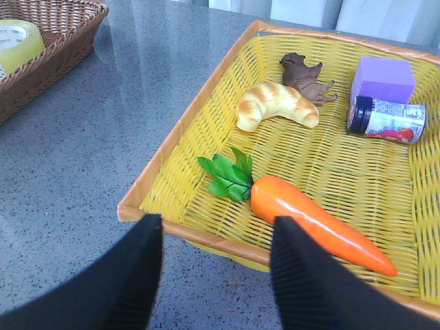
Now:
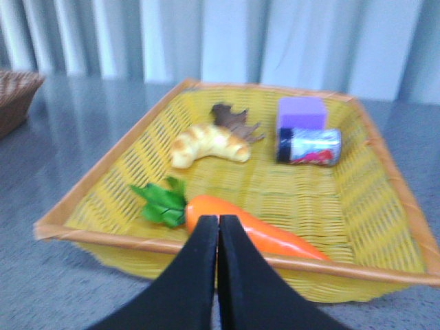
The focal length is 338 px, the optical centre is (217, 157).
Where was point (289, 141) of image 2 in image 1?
[368, 113]
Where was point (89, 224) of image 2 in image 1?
[162, 200]
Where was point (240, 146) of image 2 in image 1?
[310, 110]
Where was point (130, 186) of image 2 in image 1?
[197, 157]
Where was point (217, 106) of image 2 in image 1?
[289, 56]
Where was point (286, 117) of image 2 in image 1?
[367, 84]
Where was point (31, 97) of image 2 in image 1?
[96, 28]
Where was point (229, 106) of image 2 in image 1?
[303, 57]
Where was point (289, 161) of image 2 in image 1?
[363, 134]
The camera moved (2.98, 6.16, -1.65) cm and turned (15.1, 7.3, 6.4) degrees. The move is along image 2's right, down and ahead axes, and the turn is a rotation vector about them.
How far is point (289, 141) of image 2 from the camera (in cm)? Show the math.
Same point in image 1: (368, 113)
Lens distortion: small
With the camera's turn undone = (368, 113) rotated by (-15.1, -7.3, -6.4) degrees = (318, 189)
Shift in y = 189 − 141 = 48 px
Pixels from centre = 189 − 157 = 32 px
Depth = (focal length × move down − pixels from centre × move ahead) / shift = (338 × 6.16 − 32 × (-1.65)) / 48 = (2082.08 − (-52.8)) / 48 = 2134.88 / 48 = 44.5 cm
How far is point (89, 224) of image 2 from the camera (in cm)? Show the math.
Same point in image 1: (162, 200)
Lens distortion: small
With the camera's turn undone = (162, 200) rotated by (-15.1, -7.3, -6.4) degrees = (121, 308)
Shift in y = 308 − 224 = 84 px
Pixels from centre = 308 − 157 = 151 px
Depth = (focal length × move down − pixels from centre × move ahead) / shift = (338 × 6.16 − 151 × (-1.65)) / 84 = (2082.08 − (-249.15)) / 84 = 2331.23 / 84 = 27.8 cm
